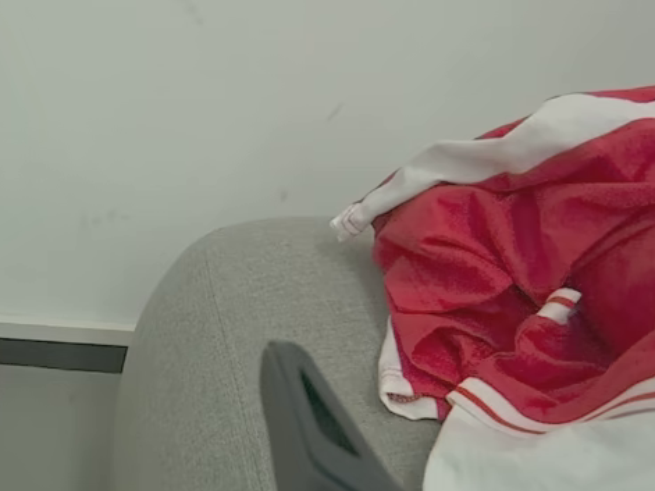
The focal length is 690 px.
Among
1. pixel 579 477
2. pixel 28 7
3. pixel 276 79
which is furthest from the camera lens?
pixel 276 79

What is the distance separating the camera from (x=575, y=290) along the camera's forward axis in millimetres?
336

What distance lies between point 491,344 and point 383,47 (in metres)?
0.43

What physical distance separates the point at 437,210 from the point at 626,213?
7.9 centimetres

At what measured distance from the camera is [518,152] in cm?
34.2

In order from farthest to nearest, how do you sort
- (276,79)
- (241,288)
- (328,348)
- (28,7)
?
(276,79)
(28,7)
(241,288)
(328,348)

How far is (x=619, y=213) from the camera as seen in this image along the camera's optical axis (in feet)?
1.05

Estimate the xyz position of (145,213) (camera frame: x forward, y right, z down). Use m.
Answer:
(0.713, -0.191, -0.037)

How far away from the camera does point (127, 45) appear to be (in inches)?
24.71

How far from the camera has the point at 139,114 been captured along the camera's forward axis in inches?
26.00

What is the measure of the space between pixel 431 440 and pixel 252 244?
0.20 metres

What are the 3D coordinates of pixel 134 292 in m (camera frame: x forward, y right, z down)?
(0.751, -0.216, 0.051)

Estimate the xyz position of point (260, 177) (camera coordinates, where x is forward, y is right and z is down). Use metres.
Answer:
(0.729, -0.070, -0.072)

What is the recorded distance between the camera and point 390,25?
0.69 metres

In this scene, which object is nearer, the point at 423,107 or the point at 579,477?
the point at 579,477

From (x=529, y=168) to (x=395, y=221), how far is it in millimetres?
72

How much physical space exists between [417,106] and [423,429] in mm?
487

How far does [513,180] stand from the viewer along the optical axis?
0.35m

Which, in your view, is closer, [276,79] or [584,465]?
[584,465]

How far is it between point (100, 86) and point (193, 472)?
1.463 ft

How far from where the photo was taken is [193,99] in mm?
670

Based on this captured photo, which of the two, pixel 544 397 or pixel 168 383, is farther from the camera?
pixel 168 383

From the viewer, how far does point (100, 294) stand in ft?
2.44
